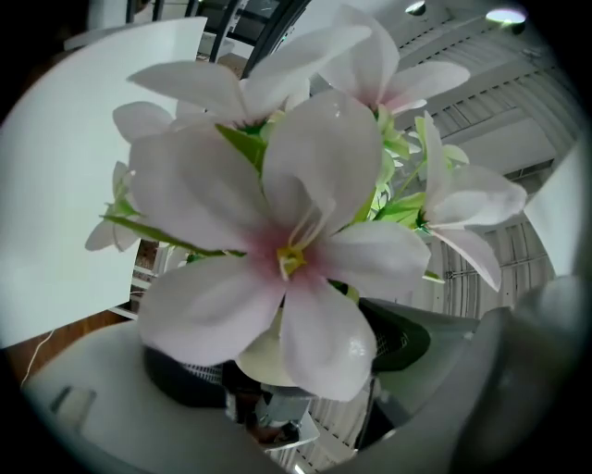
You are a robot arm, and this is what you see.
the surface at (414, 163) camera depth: 4.9ft.
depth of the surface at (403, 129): 5.4ft.
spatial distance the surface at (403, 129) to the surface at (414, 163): 2.5ft.
